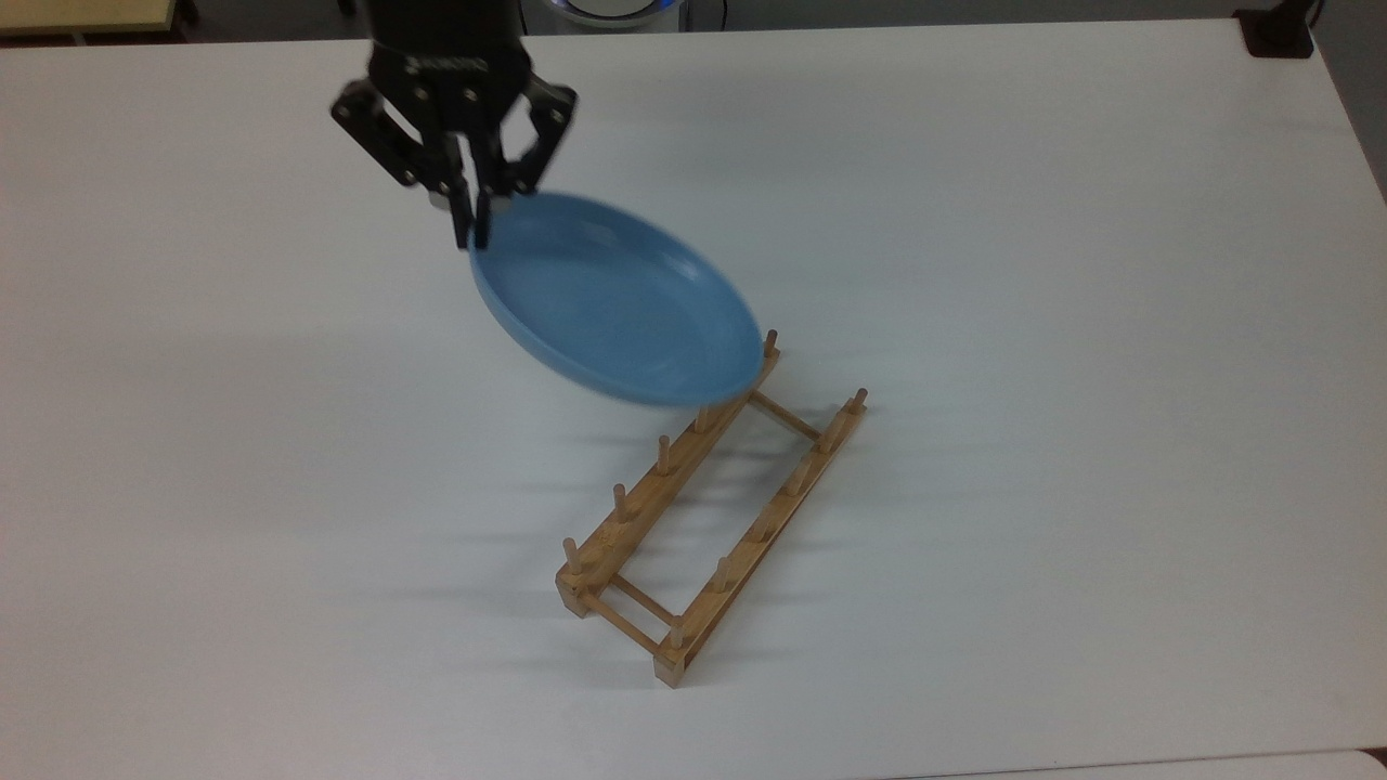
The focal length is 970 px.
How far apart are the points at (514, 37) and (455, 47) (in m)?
0.04
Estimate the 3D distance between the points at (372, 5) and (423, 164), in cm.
9.8
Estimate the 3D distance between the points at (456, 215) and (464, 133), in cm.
5.6
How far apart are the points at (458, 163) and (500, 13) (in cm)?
10.5
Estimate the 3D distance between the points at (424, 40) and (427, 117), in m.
0.05
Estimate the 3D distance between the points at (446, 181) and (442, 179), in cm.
0.3
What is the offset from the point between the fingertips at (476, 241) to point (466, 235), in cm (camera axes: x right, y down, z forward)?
-0.4, -0.2, -0.8
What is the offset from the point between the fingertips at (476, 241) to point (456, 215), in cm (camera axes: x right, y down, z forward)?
-0.6, -1.1, -2.4
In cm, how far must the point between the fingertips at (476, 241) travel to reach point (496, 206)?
3.3
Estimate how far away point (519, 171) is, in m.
0.53
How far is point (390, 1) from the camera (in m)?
0.45
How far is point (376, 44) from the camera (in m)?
0.47
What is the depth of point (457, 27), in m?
0.46
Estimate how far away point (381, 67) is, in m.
0.49
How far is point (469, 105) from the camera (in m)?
0.50
